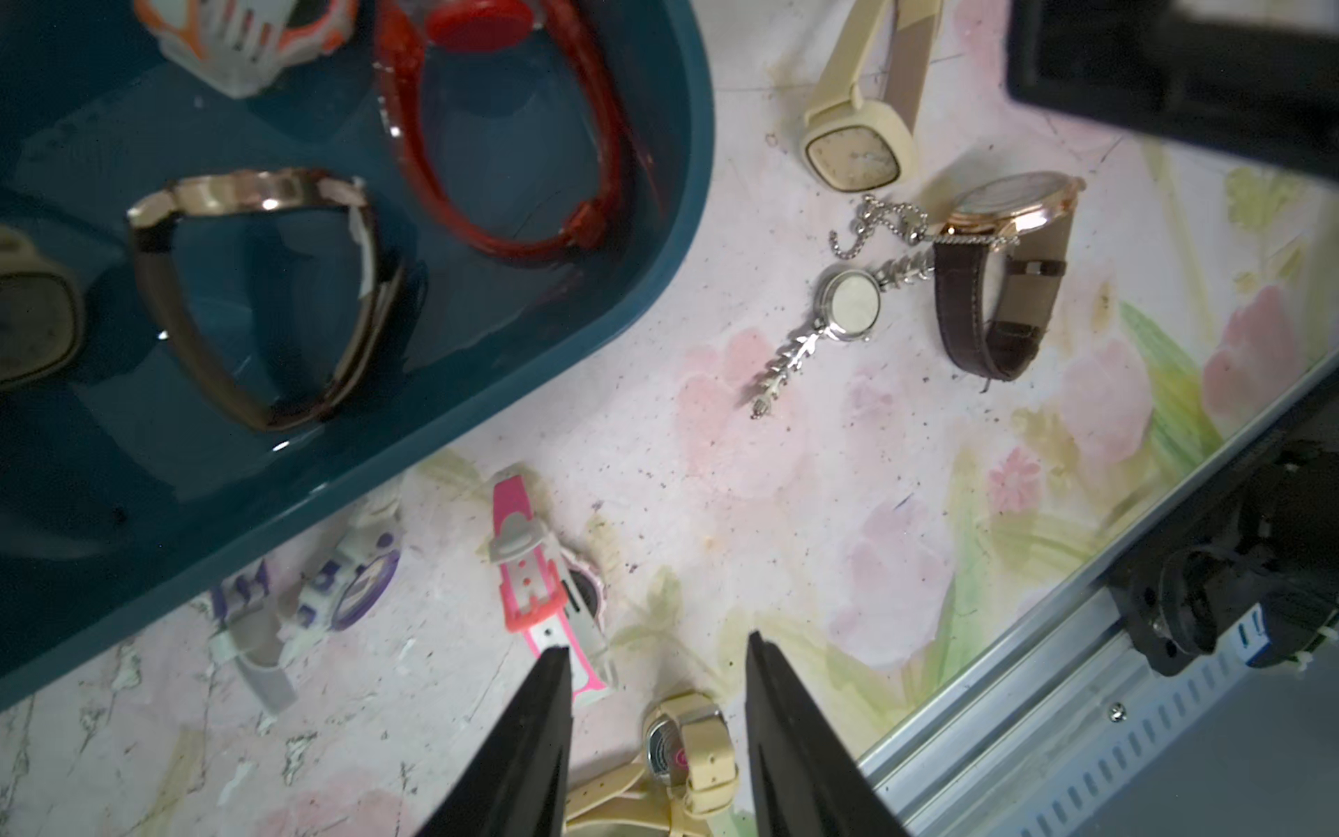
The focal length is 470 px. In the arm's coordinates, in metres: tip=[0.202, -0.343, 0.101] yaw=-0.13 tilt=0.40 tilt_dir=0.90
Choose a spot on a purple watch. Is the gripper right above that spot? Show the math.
Purple watch: at (349, 587)
Where the gripper would land: (611, 516)
Offset right in the image: about -0.080 m
Offset up in the image: about -0.004 m
Image right, in the arm's axes = (cos(yaw), sin(yaw)) = (cos(-0.13), sin(-0.13)) = (0.992, -0.130)
Image up, in the arm's axes = (-sin(yaw), cos(yaw)) = (0.130, 0.992)
Move = offset right * image right + offset up * image up = -0.080 * (0.992, -0.130) + (-0.004) * (0.130, 0.992) = (-0.080, 0.006) m
Target = tip + move = (0.202, -0.343) + (-0.080, 0.006) = (0.122, -0.337) m
Distance to move = sqrt((-0.080)^2 + 0.006^2) = 0.080 m
Lined up (within 0.02 m)? 0.080 >= 0.02, so no
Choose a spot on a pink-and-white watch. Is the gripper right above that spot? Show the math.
Pink-and-white watch: at (544, 571)
Where the gripper would land: (611, 516)
Offset right in the image: about -0.024 m
Offset up in the image: about -0.003 m
Image right, in the arm's axes = (cos(yaw), sin(yaw)) = (cos(-0.13), sin(-0.13)) = (0.992, -0.130)
Image up, in the arm's axes = (-sin(yaw), cos(yaw)) = (0.130, 0.992)
Move = offset right * image right + offset up * image up = -0.024 * (0.992, -0.130) + (-0.003) * (0.130, 0.992) = (-0.024, 0.000) m
Target = tip + move = (0.202, -0.343) + (-0.024, 0.000) = (0.178, -0.343) m
Distance to move = sqrt((-0.024)^2 + 0.000^2) = 0.024 m
Lined up (within 0.02 m)? 0.024 >= 0.02, so no
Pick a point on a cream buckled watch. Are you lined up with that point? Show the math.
Cream buckled watch: at (689, 735)
Where the gripper would land: (611, 516)
Offset right in the image: about 0.020 m
Offset up in the image: about -0.056 m
Image right, in the arm's axes = (cos(yaw), sin(yaw)) = (cos(-0.13), sin(-0.13)) = (0.992, -0.130)
Image up, in the arm's axes = (-sin(yaw), cos(yaw)) = (0.130, 0.992)
Move = offset right * image right + offset up * image up = 0.020 * (0.992, -0.130) + (-0.056) * (0.130, 0.992) = (0.013, -0.058) m
Target = tip + move = (0.202, -0.343) + (0.013, -0.058) = (0.215, -0.401) m
Distance to move = sqrt(0.013^2 + (-0.058)^2) = 0.059 m
Lined up (within 0.02 m)? 0.059 >= 0.02, so no
